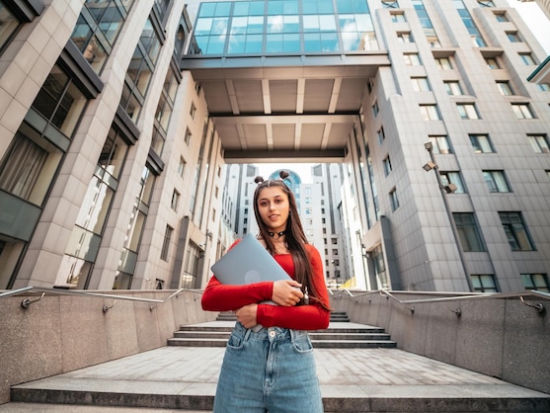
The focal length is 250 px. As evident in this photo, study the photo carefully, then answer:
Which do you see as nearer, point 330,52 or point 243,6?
point 330,52

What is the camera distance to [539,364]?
352 centimetres

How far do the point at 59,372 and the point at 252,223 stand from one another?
6588 centimetres

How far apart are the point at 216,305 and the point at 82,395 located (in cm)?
340

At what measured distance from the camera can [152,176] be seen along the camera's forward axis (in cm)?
1743

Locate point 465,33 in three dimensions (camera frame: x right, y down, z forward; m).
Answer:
(16.89, -15.35, 22.44)

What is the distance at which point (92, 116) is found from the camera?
11.0 m

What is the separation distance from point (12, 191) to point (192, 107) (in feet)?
55.8

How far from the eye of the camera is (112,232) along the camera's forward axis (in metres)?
12.5

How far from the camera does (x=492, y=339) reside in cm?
440

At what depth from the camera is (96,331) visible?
16.8ft

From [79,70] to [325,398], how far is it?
45.1 feet

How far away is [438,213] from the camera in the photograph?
52.3 feet

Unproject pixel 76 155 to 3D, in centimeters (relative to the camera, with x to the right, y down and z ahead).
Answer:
(-790, -203, 1019)

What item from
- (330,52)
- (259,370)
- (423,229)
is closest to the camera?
(259,370)

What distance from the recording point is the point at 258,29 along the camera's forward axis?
25.1 m

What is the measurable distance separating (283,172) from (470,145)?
2128 cm

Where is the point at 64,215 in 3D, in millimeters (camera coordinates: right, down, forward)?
(-7892, 351, 9613)

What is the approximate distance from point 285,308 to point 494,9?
119 ft

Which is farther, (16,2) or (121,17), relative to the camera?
(121,17)

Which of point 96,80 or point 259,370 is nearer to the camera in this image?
point 259,370

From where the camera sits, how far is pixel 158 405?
333 cm

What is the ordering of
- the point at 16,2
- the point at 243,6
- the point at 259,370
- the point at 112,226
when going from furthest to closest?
the point at 243,6 → the point at 112,226 → the point at 16,2 → the point at 259,370
